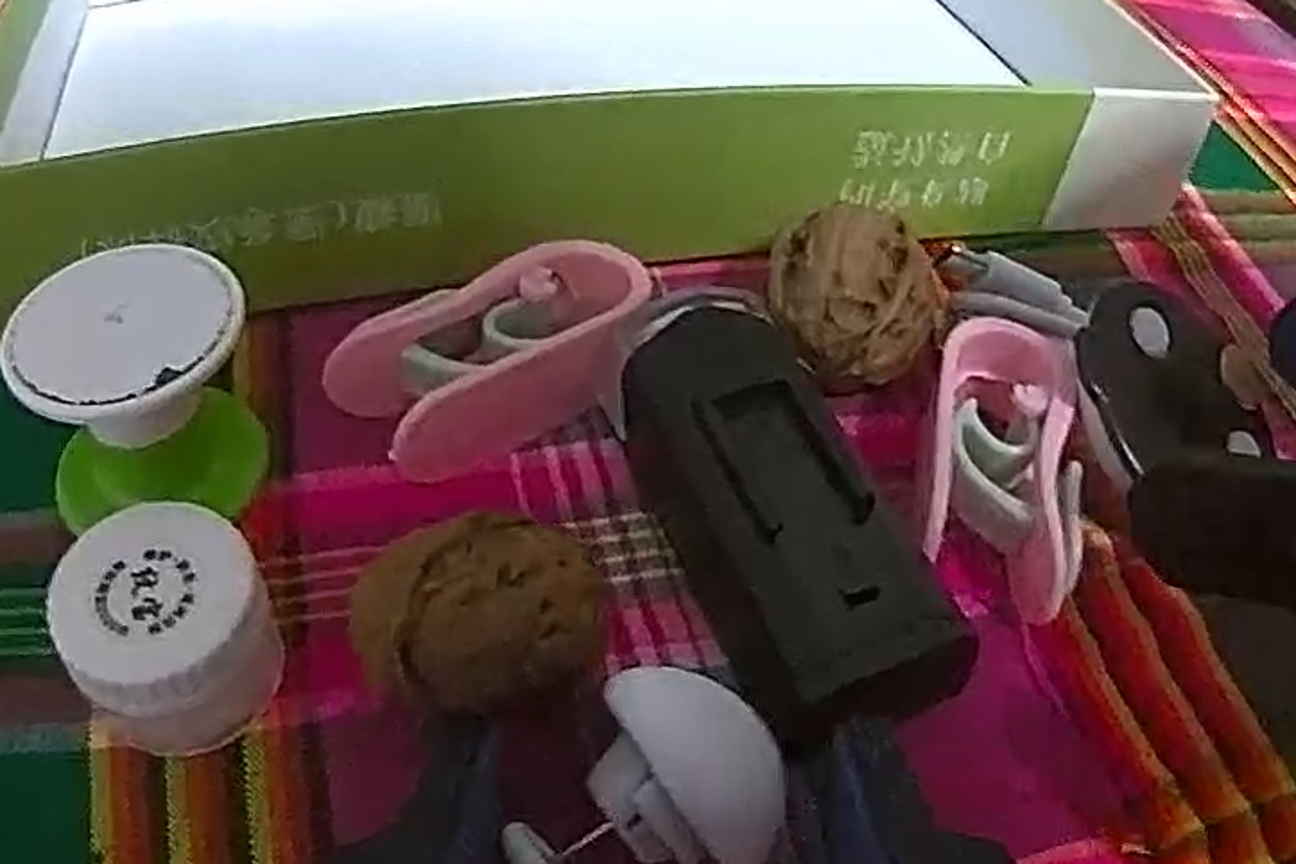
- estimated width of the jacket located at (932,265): No jacket visible.
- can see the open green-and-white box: Yes.
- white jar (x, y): (162,622)
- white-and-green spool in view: Yes.
